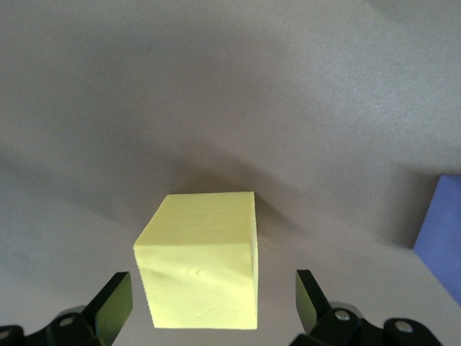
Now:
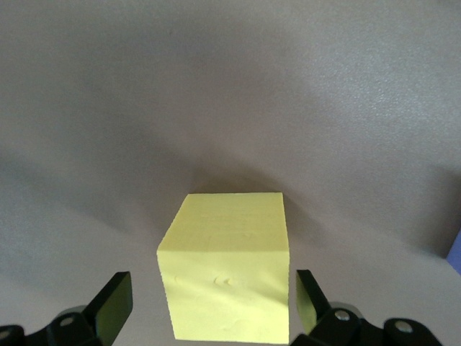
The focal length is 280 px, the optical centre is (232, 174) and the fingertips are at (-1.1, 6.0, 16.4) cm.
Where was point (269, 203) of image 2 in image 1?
[240, 202]
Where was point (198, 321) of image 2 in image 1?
[174, 309]
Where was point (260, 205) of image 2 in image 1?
[232, 203]
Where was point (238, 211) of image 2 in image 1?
[210, 209]
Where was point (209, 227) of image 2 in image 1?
[183, 224]
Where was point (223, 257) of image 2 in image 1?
[193, 250]
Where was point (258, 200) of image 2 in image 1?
[231, 198]
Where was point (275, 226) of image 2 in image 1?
[242, 222]
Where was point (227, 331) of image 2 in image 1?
[201, 318]
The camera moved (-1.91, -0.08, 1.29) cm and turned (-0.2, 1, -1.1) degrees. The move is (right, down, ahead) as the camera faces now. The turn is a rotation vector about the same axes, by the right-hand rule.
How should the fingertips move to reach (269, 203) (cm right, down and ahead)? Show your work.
In image 1: (240, 202)
Lens distortion: small
Without the rotation = (240, 202) rotated by (0.2, -1, 1.1) degrees = (235, 201)
Parallax in x = 235 - 269 = -34 px
Pixels from centre = 235 - 232 = 3 px
Depth = (focal length * move right - pixels from centre * move ahead) / parallax = (280 * (-1.91) - 3 * 1.29) / (-34) = (-534.8 - 3.87) / (-34) = -538.67 / (-34) = 15.8 cm
Right of the camera = (x - centre x) * depth / focal length = (269 - 232) * 15.8 / 280 = 2.1 cm
Down from the camera = (y - centre y) * depth / focal length = (203 - 174) * 15.8 / 280 = 1.6 cm
Offset = (right, down, depth) - fingertips = (2.1, 1.6, 15.8) - (-1.1, 6.0, 16.4) = (3.2, -4.4, -0.6) cm
Between the fingers? no
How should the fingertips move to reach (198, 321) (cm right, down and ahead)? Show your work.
In image 1: (174, 309)
Lens distortion: small
Without the rotation = (174, 309) rotated by (0.2, -1, 1.1) degrees = (166, 307)
Parallax in x = 166 - 198 = -32 px
Pixels from centre = 166 - 232 = -66 px
Depth = (focal length * move right - pixels from centre * move ahead) / parallax = (280 * (-1.91) - (-66) * 1.29) / (-32) = (-534.8 - (-85.14)) / (-32) = -449.66 / (-32) = 14.1 cm
Right of the camera = (x - centre x) * depth / focal length = (198 - 232) * 14.1 / 280 = -1.7 cm
Down from the camera = (y - centre y) * depth / focal length = (321 - 174) * 14.1 / 280 = 7.4 cm
Offset = (right, down, depth) - fingertips = (-1.7, 7.4, 14.1) - (-1.1, 6.0, 16.4) = (-0.6, 1.4, -2.3) cm
Between the fingers? maybe
